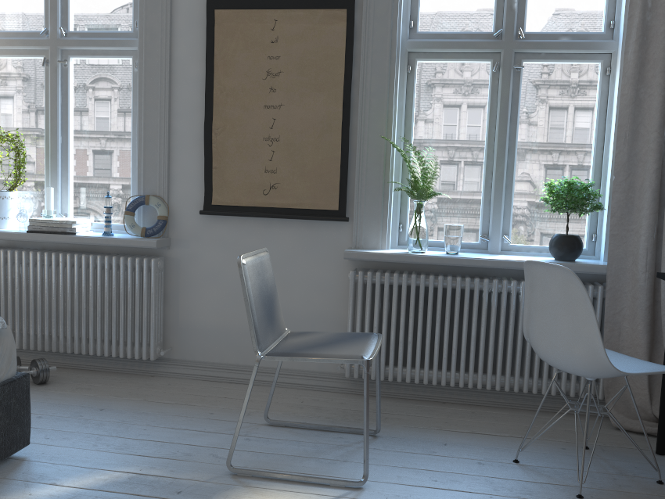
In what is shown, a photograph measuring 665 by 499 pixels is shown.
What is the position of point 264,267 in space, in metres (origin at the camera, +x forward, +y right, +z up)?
(2.77, -0.27, -0.07)

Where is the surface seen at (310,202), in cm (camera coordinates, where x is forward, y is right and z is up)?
(354, -11, 24)

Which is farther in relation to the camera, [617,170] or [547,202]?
[547,202]

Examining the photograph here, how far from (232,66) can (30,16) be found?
128cm

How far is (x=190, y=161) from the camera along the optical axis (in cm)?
366

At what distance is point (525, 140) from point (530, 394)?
1.27 metres

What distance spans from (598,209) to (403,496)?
1.70 meters

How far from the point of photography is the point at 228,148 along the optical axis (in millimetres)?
3577

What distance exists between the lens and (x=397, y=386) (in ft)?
11.7

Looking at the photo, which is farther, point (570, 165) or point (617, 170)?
point (570, 165)

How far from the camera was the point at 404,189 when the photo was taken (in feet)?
11.0

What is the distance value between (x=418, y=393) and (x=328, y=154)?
51.1 inches

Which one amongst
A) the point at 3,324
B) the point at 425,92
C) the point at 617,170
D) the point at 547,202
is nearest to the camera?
the point at 3,324

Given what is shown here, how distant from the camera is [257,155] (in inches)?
140

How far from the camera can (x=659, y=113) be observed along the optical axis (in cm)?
304

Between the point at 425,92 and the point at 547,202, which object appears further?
the point at 425,92

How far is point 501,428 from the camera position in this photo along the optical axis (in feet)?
10.3

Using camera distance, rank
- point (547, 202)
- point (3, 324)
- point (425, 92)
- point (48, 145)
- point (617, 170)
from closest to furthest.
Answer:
point (3, 324), point (617, 170), point (547, 202), point (425, 92), point (48, 145)

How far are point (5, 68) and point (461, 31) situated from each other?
2525mm

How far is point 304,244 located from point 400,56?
106cm

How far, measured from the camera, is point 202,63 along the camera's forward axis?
360cm

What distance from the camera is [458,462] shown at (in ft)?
8.94

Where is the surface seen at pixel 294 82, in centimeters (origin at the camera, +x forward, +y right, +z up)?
(350, -19, 84)
